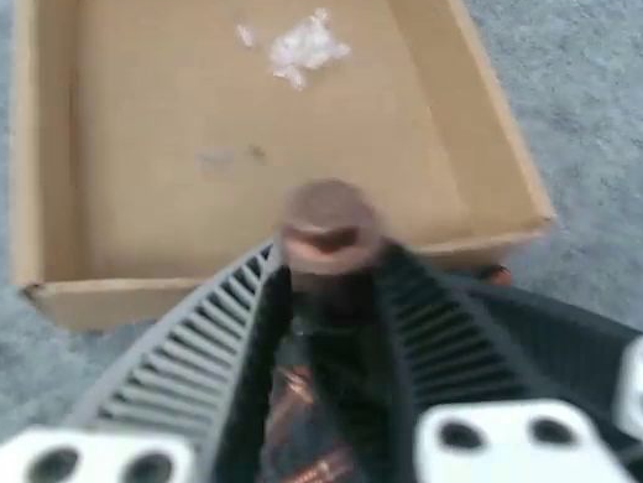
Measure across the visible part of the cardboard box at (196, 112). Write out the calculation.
Physical span ≈ 15.3 cm
Endpoints: (14, 112), (508, 112)
Span in pixels = 508 - 14 = 494 px
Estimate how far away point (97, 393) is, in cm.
8.1
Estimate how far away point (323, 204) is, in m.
0.101
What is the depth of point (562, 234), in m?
0.215
